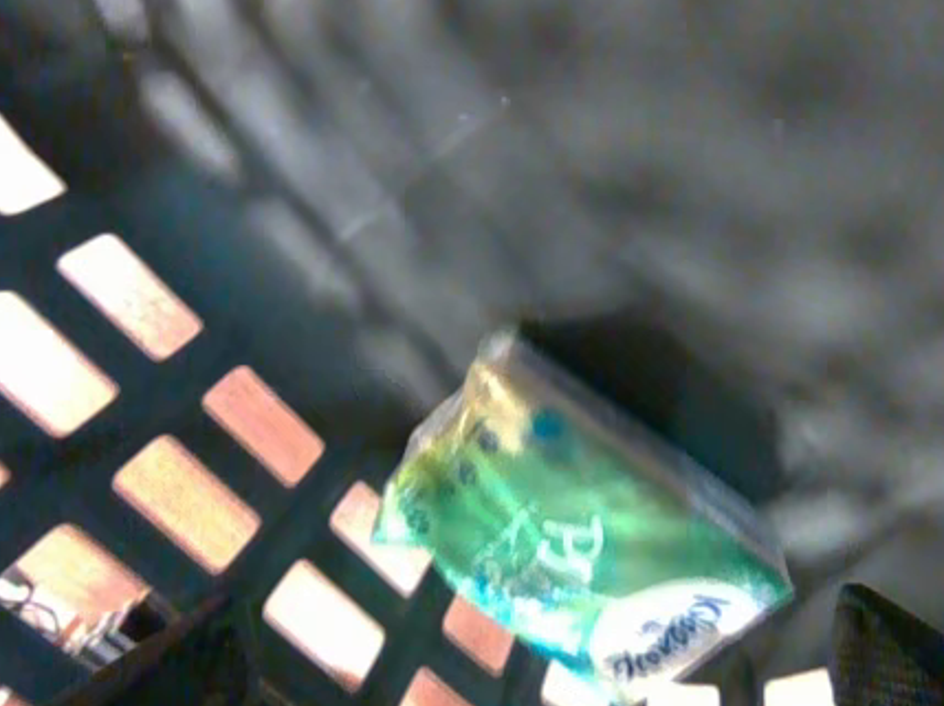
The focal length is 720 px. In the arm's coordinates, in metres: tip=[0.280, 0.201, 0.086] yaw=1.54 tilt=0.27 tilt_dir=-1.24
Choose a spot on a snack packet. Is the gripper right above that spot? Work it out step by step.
Snack packet: pixel (582, 531)
Where the gripper would land: (597, 453)
Error right in the picture: about -0.002 m
Error up in the picture: about -0.014 m
Picture right, in the arm's axes = (cos(yaw), sin(yaw)) = (cos(1.54), sin(1.54)) = (0.031, 1.000)
Picture up, in the arm's axes = (-sin(yaw), cos(yaw)) = (-1.000, 0.031)
Move = error right * picture right + error up * picture up = -0.002 * (0.031, 1.000) + (-0.014) * (-1.000, 0.031) = (0.014, -0.002) m
Goal = tip + move = (0.280, 0.201) + (0.014, -0.002) = (0.294, 0.199) m
Length of the move = sqrt(0.014^2 + (-0.002)^2) = 0.014 m
Lined up (within 0.02 m)? 0.014 < 0.02, so yes
